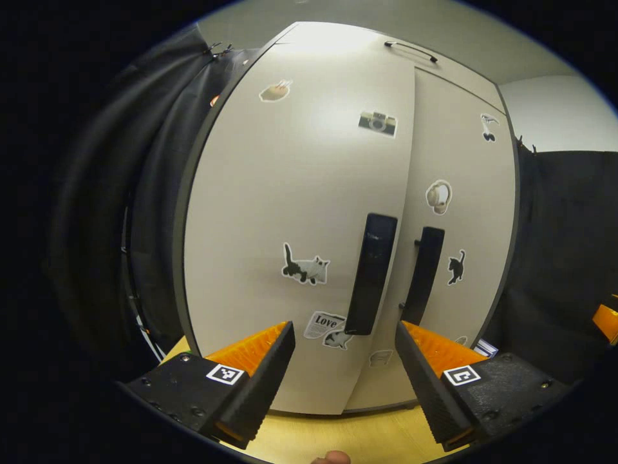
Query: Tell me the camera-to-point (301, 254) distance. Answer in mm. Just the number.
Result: 177
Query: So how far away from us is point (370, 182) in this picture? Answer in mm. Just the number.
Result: 171
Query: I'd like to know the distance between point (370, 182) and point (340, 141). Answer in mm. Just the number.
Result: 51
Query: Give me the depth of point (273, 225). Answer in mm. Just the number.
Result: 175
